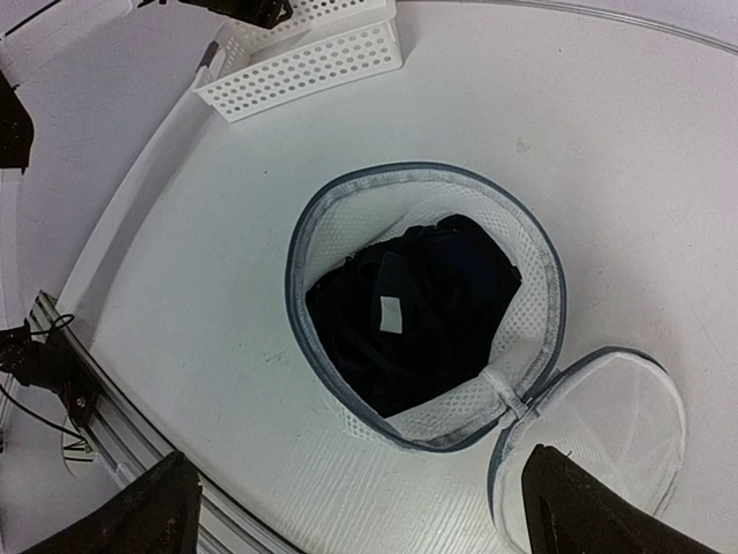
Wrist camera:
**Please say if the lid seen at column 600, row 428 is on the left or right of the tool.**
Pretty sure it's right.

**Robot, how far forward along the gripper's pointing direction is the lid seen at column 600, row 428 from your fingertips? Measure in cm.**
About 7 cm, forward only.

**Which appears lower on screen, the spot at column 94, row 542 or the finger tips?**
In the camera image, the spot at column 94, row 542 appears lower than the finger tips.

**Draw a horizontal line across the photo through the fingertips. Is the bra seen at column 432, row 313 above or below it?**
In the photo, the bra seen at column 432, row 313 is above the fingertips.

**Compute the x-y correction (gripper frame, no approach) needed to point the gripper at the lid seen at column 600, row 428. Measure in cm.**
You'd move 14 cm right and 8 cm down.

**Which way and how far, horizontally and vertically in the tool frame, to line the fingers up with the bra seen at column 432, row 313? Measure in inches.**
Go 2 in right and 2 in down.

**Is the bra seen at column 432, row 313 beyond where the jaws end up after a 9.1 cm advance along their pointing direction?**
yes

